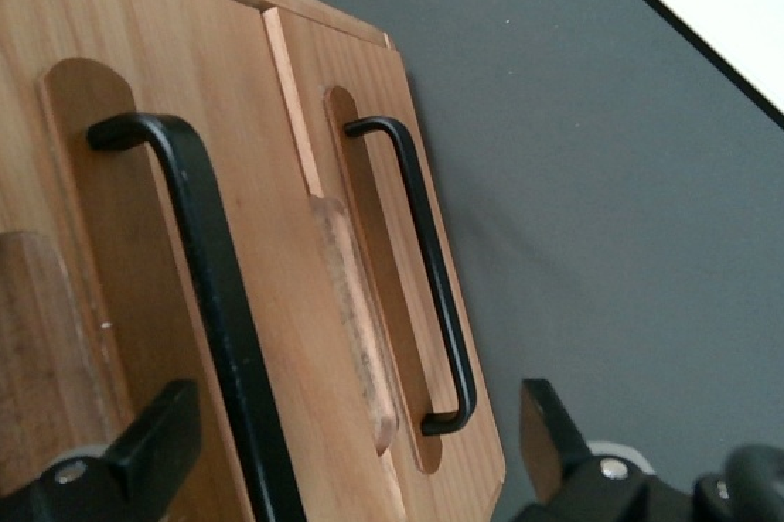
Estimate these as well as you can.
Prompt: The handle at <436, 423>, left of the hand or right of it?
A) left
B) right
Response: B) right

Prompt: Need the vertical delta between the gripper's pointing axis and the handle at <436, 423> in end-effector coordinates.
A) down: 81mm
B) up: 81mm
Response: A) down: 81mm

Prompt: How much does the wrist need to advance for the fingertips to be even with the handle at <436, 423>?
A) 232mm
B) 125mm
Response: B) 125mm

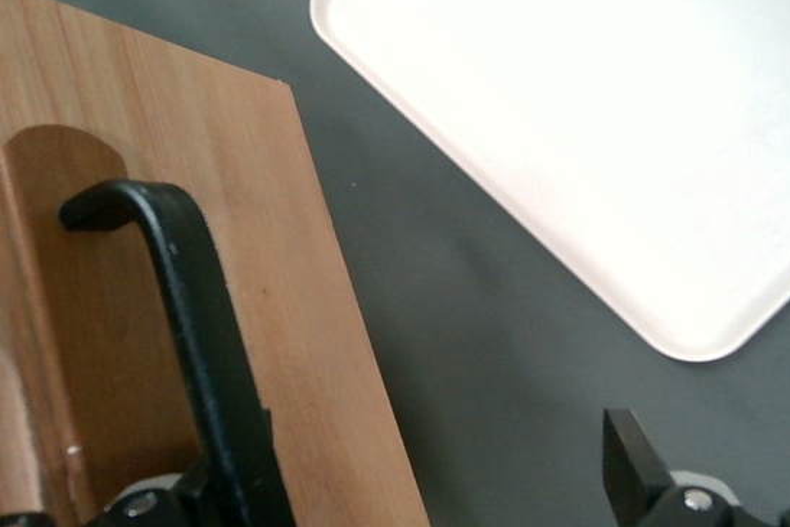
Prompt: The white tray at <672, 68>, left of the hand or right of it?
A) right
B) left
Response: A) right

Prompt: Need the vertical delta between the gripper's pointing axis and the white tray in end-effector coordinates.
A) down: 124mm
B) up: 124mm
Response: B) up: 124mm

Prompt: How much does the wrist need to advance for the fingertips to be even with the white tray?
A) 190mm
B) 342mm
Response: A) 190mm

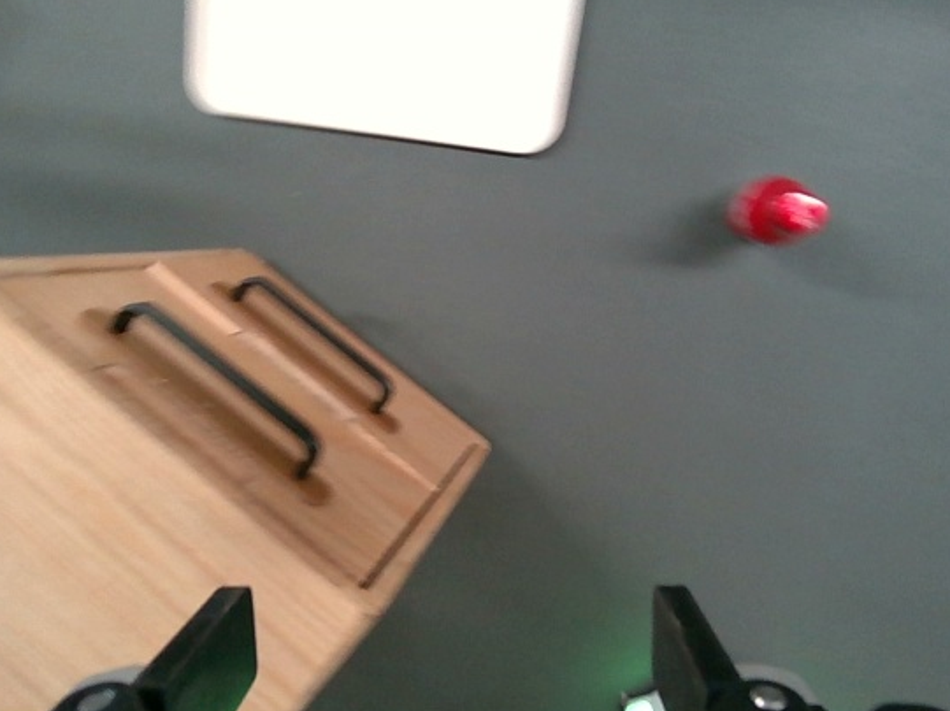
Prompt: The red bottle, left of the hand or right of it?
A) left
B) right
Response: B) right

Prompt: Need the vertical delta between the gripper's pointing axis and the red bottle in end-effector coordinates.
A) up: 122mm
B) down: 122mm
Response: A) up: 122mm

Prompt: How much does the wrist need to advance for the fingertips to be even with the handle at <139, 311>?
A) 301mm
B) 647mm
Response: A) 301mm

